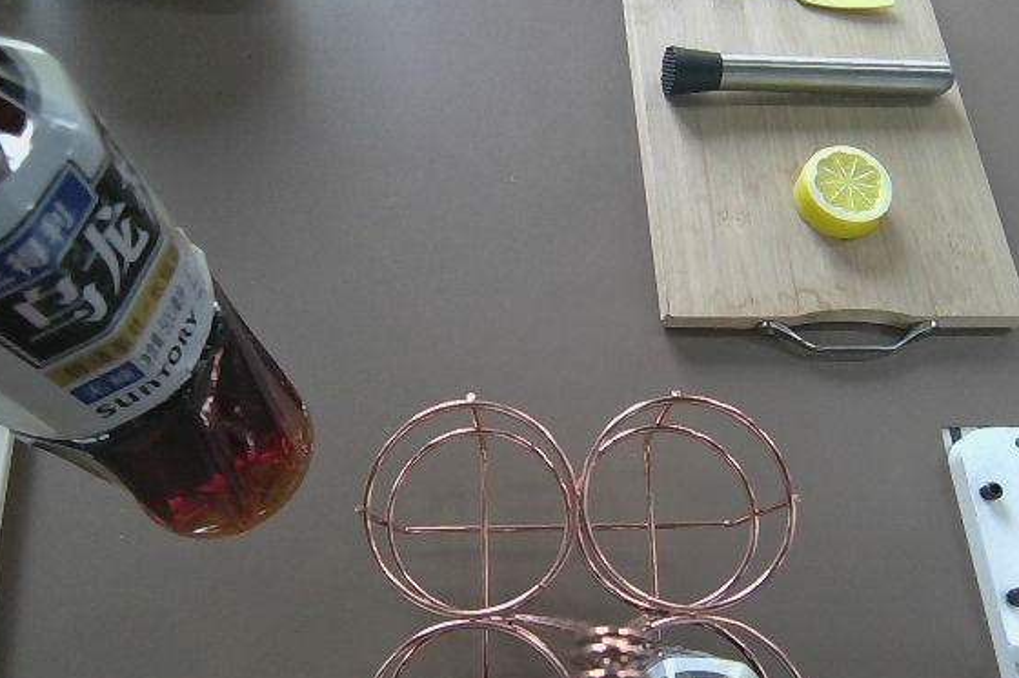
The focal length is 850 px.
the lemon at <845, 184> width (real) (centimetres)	6.1
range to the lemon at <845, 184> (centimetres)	54.8
